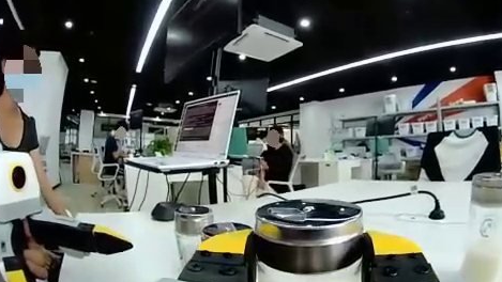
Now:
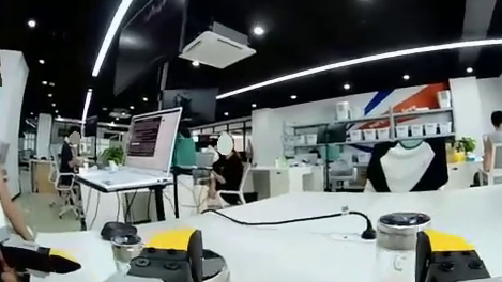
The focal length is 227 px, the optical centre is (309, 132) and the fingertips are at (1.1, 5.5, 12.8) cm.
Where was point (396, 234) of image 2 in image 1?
[491, 187]
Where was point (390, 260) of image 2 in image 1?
[479, 224]
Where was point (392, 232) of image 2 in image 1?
[487, 184]
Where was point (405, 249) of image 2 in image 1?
[499, 202]
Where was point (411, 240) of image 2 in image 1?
out of view
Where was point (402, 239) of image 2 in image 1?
[498, 191]
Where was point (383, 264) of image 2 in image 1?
[475, 226]
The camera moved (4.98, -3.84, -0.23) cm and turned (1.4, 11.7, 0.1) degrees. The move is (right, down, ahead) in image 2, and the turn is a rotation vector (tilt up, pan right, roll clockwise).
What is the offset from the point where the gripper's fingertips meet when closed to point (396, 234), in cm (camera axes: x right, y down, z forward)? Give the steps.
Same point in image 1: (491, 187)
Lens distortion: large, but it has little effect on this depth
Corrected for the turn = (491, 187) rotated by (-1.4, -11.7, -0.1) degrees = (426, 185)
Disparity in y = 185 − 234 = -49 px
Pixels from centre = 185 − 132 = 53 px
Depth = (focal length × move down − pixels from centre × move ahead) / disparity = (227 × (-3.84) − 53 × (-0.23)) / (-49) = (-871.68 − (-12.19)) / (-49) = -859.49 / (-49) = 17.5 cm
Right of the camera ≈ 7.8 cm
Down from the camera ≈ 9.0 cm
From the fingertips = (right, down, depth) − fingertips = (7.8, 9.0, 17.5) − (1.1, 5.5, 12.8) = (6.7, 3.5, 4.7) cm
Would the fingertips close on that exact spot? no
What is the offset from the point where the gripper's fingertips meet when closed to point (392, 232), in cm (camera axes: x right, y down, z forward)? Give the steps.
Same point in image 1: (487, 184)
Lens distortion: large, but it has little effect on this depth
Corrected for the turn = (487, 184) rotated by (-1.4, -11.7, -0.1) degrees = (422, 183)
Disparity in y = 183 − 232 = -49 px
Pixels from centre = 183 − 132 = 51 px
Depth = (focal length × move down − pixels from centre × move ahead) / disparity = (227 × (-3.84) − 51 × (-0.23)) / (-49) = (-871.68 − (-11.73)) / (-49) = -859.95 / (-49) = 17.6 cm
Right of the camera ≈ 7.3 cm
Down from the camera ≈ 8.9 cm
From the fingertips = (right, down, depth) − fingertips = (7.3, 8.9, 17.6) − (1.1, 5.5, 12.8) = (6.2, 3.4, 4.8) cm
Would the fingertips close on that exact spot? no
